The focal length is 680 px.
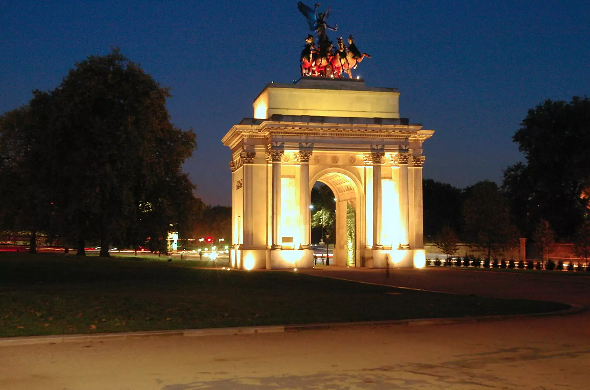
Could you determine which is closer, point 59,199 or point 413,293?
point 413,293

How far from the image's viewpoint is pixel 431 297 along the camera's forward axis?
22.8 metres

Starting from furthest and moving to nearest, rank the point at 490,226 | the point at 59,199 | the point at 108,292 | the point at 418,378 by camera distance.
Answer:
the point at 490,226, the point at 59,199, the point at 108,292, the point at 418,378

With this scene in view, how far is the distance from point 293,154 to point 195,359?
116 ft

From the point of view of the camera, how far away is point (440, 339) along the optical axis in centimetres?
1433

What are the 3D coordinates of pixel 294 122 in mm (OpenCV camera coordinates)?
(-62, -4865, 45438)

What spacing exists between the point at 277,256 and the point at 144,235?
11.1m

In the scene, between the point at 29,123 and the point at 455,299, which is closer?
the point at 455,299

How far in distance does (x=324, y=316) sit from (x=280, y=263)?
90.7 feet

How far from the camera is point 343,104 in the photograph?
48125 mm

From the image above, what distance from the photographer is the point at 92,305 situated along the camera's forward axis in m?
18.7

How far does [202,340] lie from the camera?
46.1 ft

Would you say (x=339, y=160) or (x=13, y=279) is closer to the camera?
(x=13, y=279)

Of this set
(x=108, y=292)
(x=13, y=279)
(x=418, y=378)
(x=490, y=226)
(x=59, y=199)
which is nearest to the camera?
(x=418, y=378)

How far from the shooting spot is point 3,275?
30.1 meters

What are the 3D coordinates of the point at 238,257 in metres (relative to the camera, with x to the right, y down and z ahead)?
(-3.96, 4.38, 47.72)

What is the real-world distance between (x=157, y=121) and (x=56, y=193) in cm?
854

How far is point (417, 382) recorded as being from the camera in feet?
32.4

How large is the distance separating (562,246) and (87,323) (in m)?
57.7

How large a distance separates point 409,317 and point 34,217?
1465 inches

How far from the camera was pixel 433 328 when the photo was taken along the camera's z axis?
16.1 metres

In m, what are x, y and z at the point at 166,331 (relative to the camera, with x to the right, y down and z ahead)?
(-2.78, 2.95, 14.72)

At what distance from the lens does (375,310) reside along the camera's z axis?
738 inches
